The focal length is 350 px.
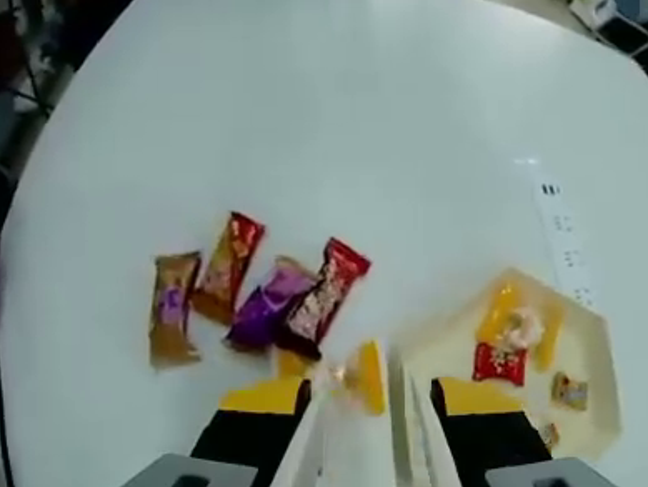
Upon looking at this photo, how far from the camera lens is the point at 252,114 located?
13.24 inches

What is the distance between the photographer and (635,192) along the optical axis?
35.1 cm

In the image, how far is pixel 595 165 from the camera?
361 millimetres

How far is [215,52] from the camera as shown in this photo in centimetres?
37.7

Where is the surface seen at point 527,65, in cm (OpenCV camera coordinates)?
(31.8, -28.1, 44.1)

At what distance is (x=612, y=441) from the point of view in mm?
192

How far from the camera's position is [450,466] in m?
0.062

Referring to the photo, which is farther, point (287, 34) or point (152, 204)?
point (287, 34)

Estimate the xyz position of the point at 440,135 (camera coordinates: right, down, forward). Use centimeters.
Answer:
(12.2, -11.3, 34.6)

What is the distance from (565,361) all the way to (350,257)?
0.208 meters

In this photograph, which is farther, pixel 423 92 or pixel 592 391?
pixel 423 92

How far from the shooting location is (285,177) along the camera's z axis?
308 millimetres

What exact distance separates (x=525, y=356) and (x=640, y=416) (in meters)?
0.192

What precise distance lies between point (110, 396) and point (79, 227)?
0.150 m

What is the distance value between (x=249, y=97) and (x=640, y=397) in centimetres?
53.3

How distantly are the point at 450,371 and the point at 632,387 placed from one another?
0.225 metres

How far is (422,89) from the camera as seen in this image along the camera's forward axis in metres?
0.377

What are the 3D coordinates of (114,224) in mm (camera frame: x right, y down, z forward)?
(-188, -13, 274)

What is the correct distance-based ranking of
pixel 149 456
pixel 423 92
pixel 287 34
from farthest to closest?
pixel 287 34 > pixel 423 92 > pixel 149 456

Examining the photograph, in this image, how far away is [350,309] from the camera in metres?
0.263

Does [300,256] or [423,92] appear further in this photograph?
[423,92]

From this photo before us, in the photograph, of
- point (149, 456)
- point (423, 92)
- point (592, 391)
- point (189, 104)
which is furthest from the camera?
point (423, 92)

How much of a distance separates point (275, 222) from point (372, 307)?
0.103m
